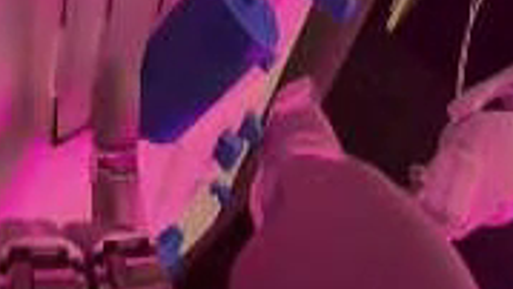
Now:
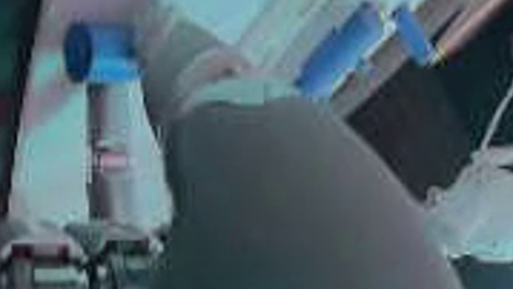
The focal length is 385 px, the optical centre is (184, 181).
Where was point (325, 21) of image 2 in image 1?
[128, 10]
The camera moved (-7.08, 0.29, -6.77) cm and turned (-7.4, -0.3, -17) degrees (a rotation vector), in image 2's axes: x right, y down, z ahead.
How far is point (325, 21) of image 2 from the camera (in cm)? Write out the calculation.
In image 1: (128, 10)
Lens distortion: too large to triangulate
Estimated depth ≈ 17.6 cm
